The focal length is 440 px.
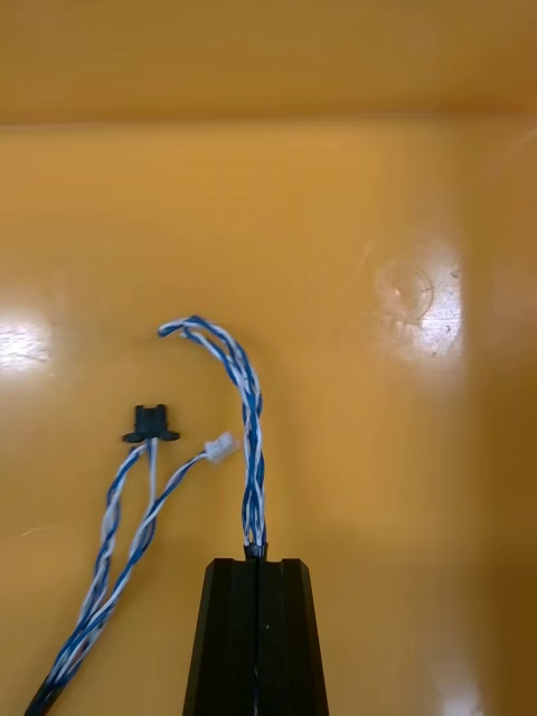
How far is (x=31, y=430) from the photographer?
0.124m

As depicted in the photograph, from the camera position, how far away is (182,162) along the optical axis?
13.0 cm

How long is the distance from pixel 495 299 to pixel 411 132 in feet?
0.187

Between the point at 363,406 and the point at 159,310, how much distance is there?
0.214 ft

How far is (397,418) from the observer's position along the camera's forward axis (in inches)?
5.08

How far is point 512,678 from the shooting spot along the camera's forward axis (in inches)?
4.94

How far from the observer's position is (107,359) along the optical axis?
0.413 ft

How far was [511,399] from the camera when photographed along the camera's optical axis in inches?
5.14

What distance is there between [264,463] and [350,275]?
0.060m

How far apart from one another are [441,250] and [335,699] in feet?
0.440

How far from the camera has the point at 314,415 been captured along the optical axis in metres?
0.128

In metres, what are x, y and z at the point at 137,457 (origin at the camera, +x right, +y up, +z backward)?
(-0.034, -0.027, -0.122)

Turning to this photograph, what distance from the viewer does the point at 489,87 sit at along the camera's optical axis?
0.126 metres

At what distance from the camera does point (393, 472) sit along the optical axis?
0.420 feet

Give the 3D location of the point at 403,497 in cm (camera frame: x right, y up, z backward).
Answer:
(4.2, -4.1, -12.8)

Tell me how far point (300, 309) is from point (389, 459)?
0.167ft

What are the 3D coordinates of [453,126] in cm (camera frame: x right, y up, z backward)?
(6.0, 7.1, -13.5)

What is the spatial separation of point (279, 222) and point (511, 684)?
15.0 cm
